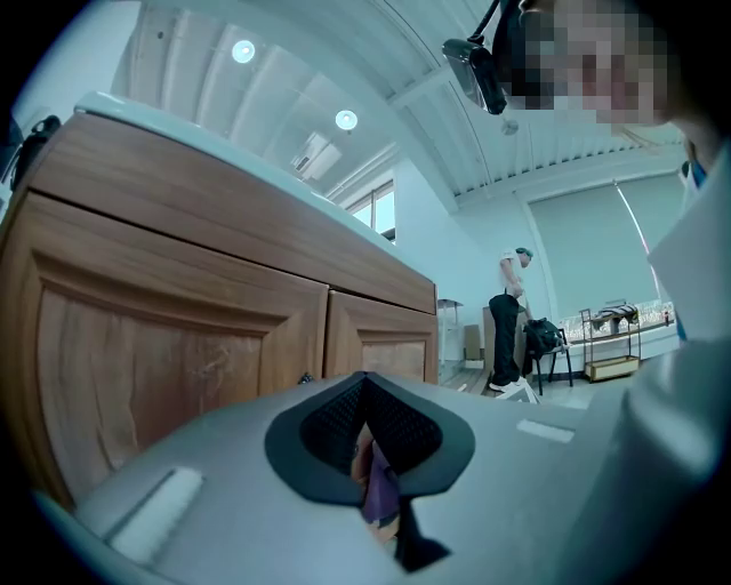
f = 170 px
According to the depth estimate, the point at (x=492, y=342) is 1.84 m from the camera.
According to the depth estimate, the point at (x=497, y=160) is 1.76 m from the camera.
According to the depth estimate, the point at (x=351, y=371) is 0.17 m from the camera.
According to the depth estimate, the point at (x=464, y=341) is 2.12 m from the camera.
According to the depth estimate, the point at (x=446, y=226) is 2.75 m from the camera.
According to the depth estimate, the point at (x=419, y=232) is 3.10 m from the camera.
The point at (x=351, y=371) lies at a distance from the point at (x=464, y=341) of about 2.48 m.
